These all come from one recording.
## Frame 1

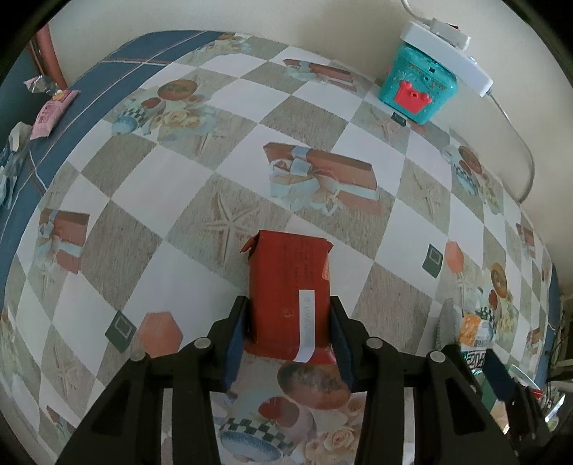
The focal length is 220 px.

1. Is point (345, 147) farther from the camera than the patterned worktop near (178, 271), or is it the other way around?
point (345, 147)
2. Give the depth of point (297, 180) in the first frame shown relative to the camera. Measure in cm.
15.9
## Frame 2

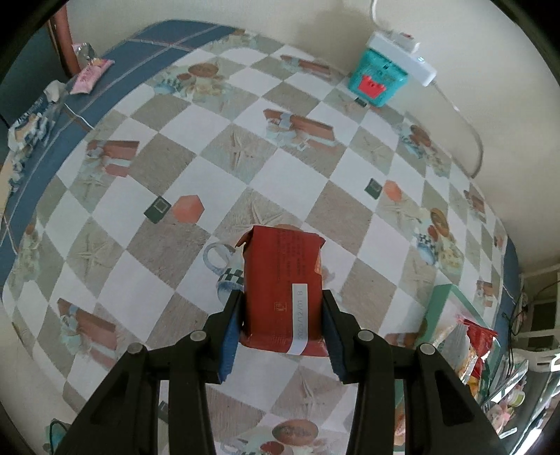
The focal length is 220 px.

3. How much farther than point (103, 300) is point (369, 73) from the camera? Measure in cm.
8.8
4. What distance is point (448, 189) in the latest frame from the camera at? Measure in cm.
28.9
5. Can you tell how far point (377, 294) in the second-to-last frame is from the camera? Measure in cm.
14.2
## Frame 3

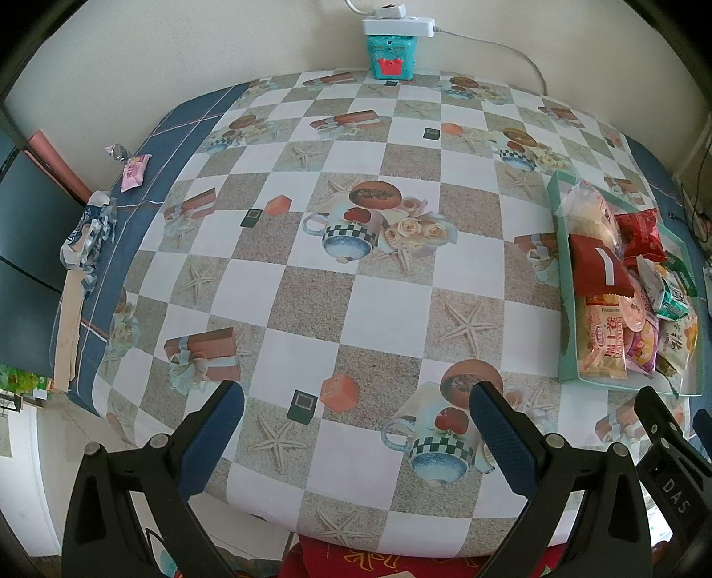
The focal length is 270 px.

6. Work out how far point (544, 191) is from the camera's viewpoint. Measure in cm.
24.6
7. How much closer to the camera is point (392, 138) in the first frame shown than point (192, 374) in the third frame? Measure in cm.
3.1
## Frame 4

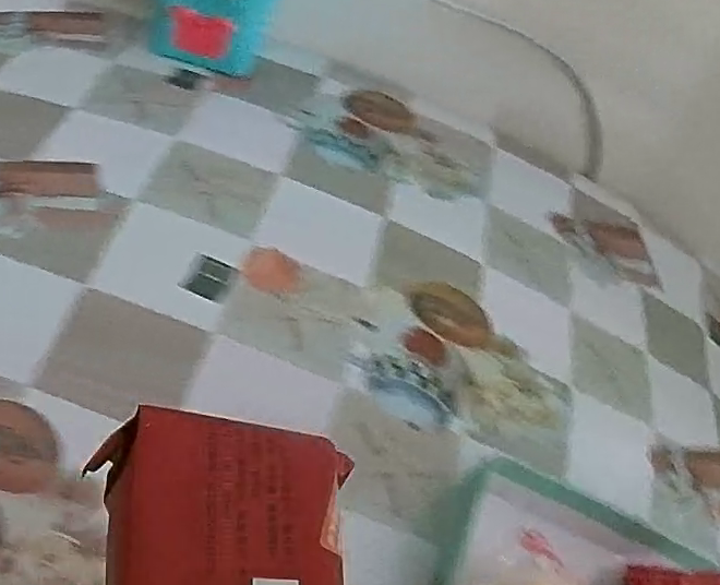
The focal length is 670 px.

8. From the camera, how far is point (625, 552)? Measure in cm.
32.3
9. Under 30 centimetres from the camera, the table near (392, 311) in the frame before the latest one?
yes
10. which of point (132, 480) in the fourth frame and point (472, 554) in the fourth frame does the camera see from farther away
point (472, 554) in the fourth frame
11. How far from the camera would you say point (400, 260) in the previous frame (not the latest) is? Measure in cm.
23.8
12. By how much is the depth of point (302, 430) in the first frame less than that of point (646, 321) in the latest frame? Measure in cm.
35.0
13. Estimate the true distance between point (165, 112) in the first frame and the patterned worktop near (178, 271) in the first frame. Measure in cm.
16.2
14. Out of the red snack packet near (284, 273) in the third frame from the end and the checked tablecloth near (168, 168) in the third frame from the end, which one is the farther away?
checked tablecloth
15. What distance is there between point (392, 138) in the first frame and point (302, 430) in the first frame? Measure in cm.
27.2
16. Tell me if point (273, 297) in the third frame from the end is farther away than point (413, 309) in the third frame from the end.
no
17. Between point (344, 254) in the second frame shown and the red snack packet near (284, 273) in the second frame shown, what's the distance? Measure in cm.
12.5
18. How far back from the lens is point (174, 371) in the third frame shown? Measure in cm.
22.8
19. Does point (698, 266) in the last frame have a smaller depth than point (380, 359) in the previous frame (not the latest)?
no
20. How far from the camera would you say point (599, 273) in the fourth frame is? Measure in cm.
46.5
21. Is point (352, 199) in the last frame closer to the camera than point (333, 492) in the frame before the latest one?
no
